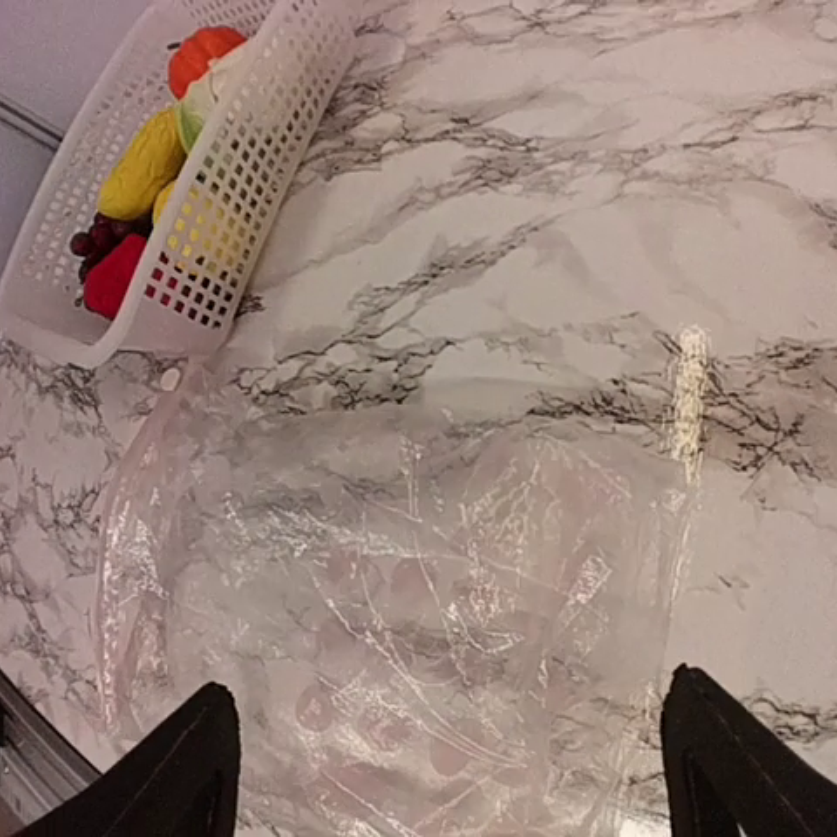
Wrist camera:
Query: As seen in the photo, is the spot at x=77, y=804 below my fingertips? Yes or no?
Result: Yes
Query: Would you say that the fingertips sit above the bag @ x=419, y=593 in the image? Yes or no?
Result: No
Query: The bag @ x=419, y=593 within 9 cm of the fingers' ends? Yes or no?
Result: No
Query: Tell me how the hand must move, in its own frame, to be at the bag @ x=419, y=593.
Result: 1.0 cm to the left, 11.8 cm down, 15.8 cm forward
